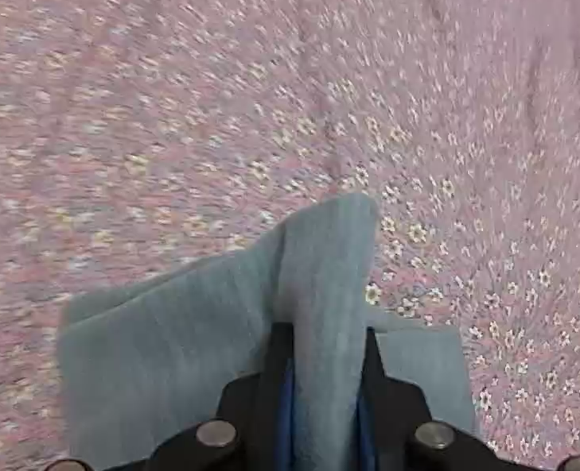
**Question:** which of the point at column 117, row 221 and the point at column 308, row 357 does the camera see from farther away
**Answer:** point at column 117, row 221

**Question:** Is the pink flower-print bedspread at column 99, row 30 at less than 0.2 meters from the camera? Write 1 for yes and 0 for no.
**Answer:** 0

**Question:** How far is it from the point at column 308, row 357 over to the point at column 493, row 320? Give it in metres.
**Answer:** 0.250

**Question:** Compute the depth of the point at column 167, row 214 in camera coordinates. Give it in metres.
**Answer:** 0.265

